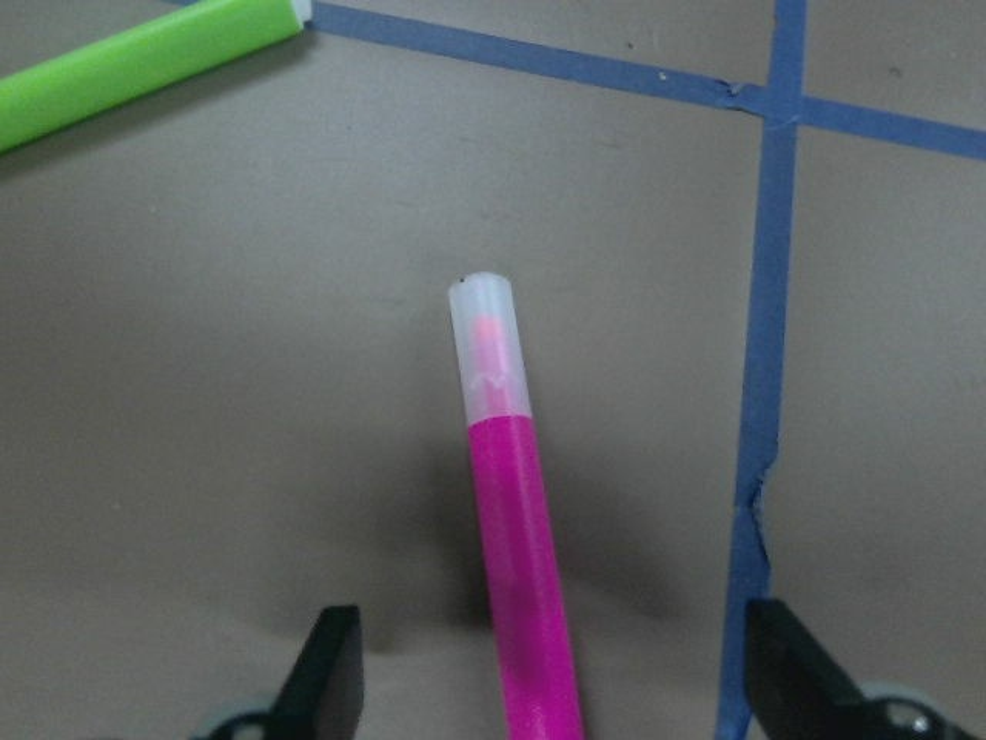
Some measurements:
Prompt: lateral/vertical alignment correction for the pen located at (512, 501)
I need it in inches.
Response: You'd go 0.3 inches to the left and 1.1 inches up.

